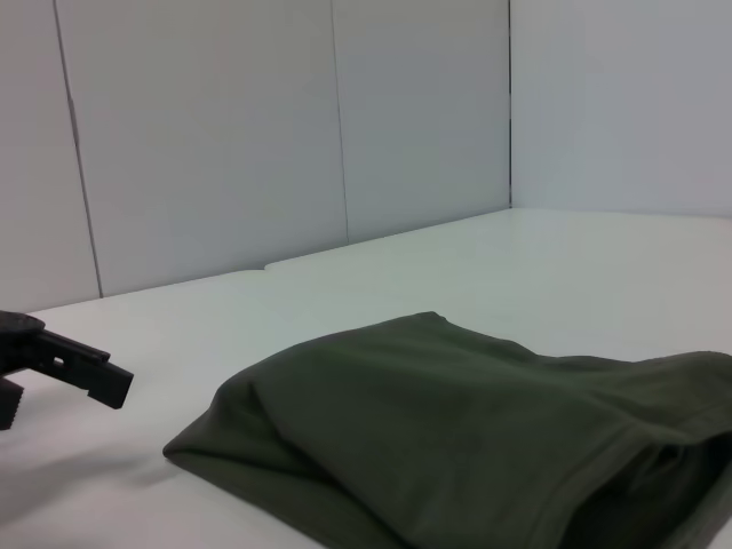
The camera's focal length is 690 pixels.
Prompt: camera to pixel 610,117 distance pls
Measure in metres.
Response: about 1.145 metres

Prompt: what is the distance from camera to pixel 594,168 minus the distance to pixel 209,379
Measure in metres.
Response: about 0.650 metres

Prompt: Estimate the real-world distance between pixel 610,117 and pixel 617,20. Measure in metres.
Response: about 0.149 metres

Prompt: Check whether pixel 339,52 lies at a greater depth than pixel 561,71. True or false?
Response: false

